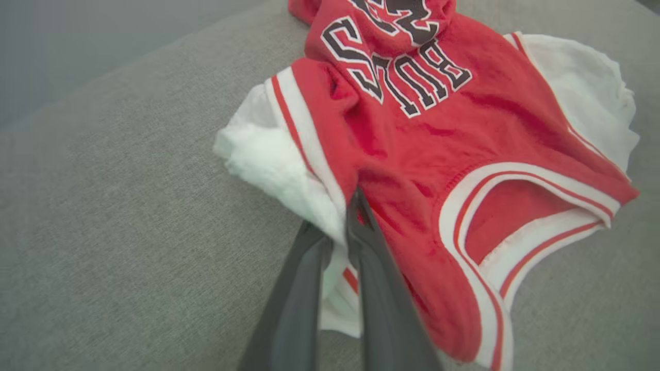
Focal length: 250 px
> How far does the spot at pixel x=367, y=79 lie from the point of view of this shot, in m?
0.149
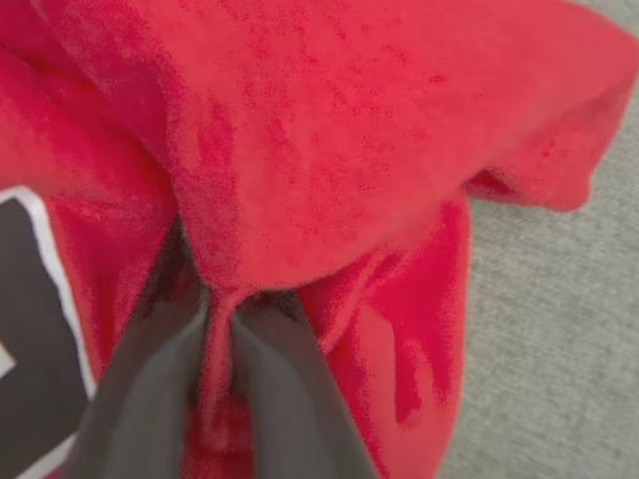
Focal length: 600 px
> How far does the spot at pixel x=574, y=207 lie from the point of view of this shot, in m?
0.152
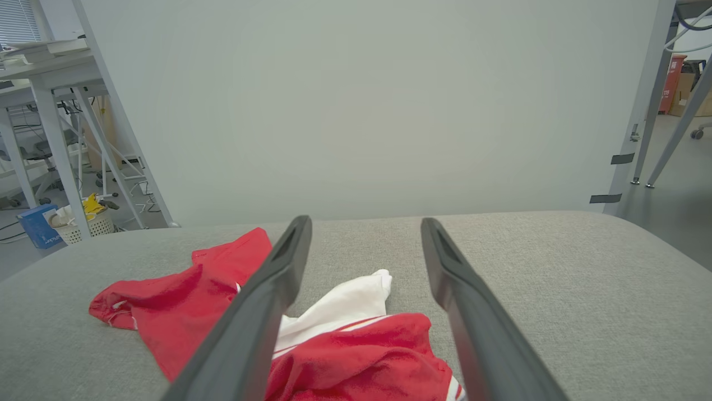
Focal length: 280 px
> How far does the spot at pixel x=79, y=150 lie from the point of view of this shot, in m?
1.980
